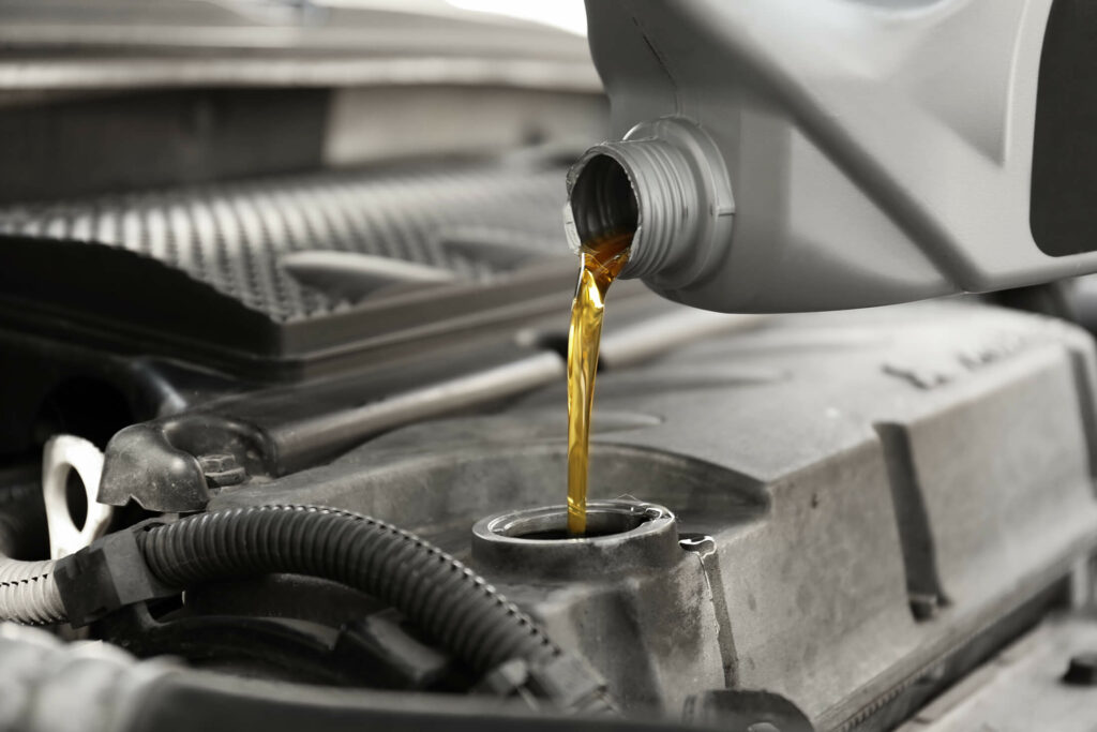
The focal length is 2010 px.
Looking at this photo, what's the depth of the oil filler opening at (585, 553)? 52.9 centimetres
How far is the surface at (976, 123) to the bottle spout at (652, 198)? 9.9 centimetres
The ribbed black hose at (358, 568) closer than 40 centimetres to the lens? Answer yes or no. no
How far into the scene is the bottle spout, counting from the camera? 52.9 centimetres
Tell me the distance between the camera and the golden oil stream. 56.9 centimetres
